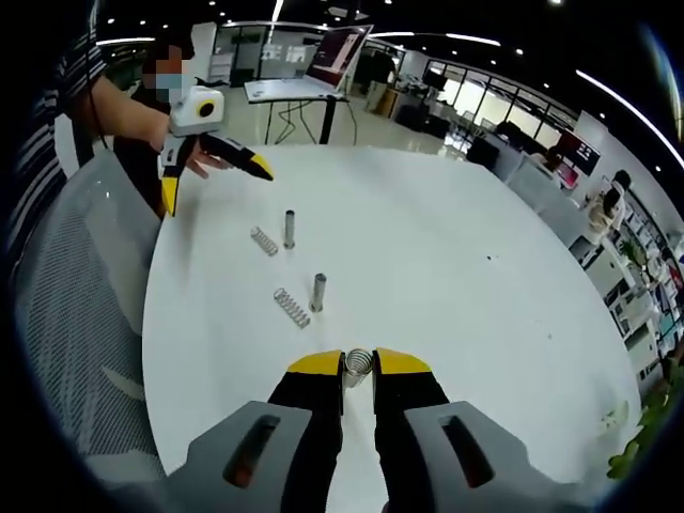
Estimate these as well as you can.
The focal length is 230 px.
The camera depth at the spot at (462, 370) is 9.0 inches.
Between the spot at (482, 120) and the spot at (367, 446), the greater distance from the camera belongs to the spot at (482, 120).
Relative to the camera, the spot at (423, 297) sits at a depth of 11.8 inches.
